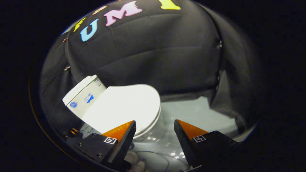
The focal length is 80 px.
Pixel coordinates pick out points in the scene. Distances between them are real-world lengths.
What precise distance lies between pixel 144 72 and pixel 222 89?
0.637 m

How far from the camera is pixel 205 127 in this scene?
40.6 cm

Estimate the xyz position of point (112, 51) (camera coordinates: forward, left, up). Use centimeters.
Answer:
(54.0, 37.7, 38.0)

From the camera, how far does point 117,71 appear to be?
666 millimetres

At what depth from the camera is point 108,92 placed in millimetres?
461

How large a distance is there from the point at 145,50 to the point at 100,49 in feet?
1.528

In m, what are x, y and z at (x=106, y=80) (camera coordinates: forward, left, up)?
(0.766, 0.548, 0.114)

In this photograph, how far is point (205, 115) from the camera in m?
0.488

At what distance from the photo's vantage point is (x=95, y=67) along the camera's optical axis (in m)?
0.666

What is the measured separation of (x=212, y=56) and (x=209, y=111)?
505 mm

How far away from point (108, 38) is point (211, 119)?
3.753 feet

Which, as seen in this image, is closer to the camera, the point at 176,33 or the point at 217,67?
the point at 176,33

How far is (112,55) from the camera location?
1.861ft

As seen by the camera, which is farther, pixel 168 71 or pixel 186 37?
pixel 168 71

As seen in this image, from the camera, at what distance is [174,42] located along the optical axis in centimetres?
44.0

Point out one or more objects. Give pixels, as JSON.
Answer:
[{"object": "boxy white ceramic cistern", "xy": [83, 95]}]

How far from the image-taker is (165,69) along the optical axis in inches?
23.53

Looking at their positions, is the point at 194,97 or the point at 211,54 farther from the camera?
the point at 194,97
